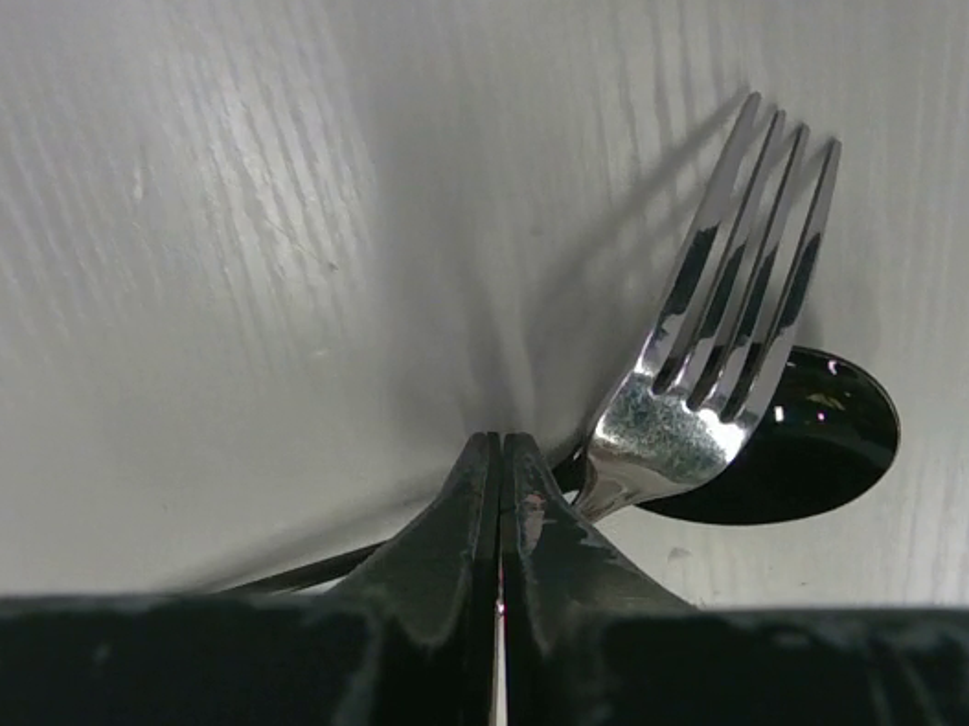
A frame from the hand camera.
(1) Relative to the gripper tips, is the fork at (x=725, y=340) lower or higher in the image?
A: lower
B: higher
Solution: B: higher
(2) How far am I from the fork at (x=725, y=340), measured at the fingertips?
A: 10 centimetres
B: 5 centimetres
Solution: B: 5 centimetres
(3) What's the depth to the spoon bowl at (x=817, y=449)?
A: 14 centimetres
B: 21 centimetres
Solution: A: 14 centimetres
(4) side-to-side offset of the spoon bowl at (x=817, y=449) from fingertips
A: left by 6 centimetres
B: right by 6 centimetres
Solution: B: right by 6 centimetres
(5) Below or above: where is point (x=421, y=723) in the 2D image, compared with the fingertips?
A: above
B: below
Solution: B: below
